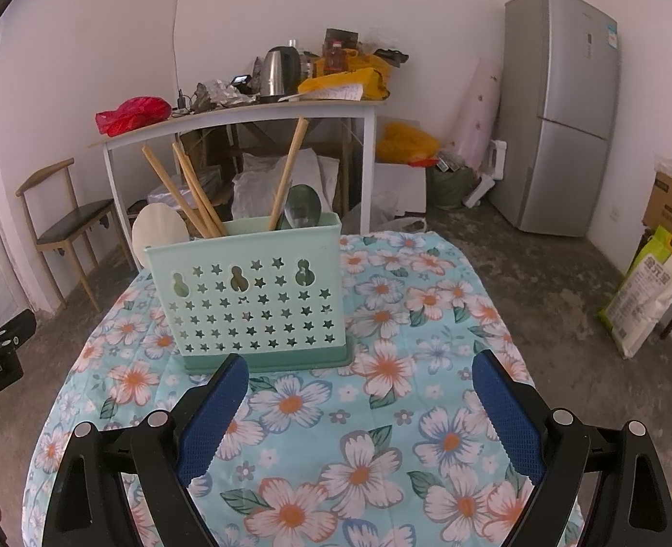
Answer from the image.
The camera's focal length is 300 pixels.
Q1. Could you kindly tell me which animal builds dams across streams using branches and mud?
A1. Beavers build dams across streams using branches and mud.

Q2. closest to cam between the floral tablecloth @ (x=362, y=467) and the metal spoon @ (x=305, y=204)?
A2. the floral tablecloth

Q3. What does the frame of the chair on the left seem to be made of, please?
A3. The chair's frame seems to be made of wood.

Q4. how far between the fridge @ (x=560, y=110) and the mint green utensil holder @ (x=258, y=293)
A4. 178.6 cm

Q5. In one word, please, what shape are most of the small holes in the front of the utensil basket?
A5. Stars

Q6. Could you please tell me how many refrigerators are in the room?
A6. Just one

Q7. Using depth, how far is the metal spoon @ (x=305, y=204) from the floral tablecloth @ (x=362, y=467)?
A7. 22.3 cm

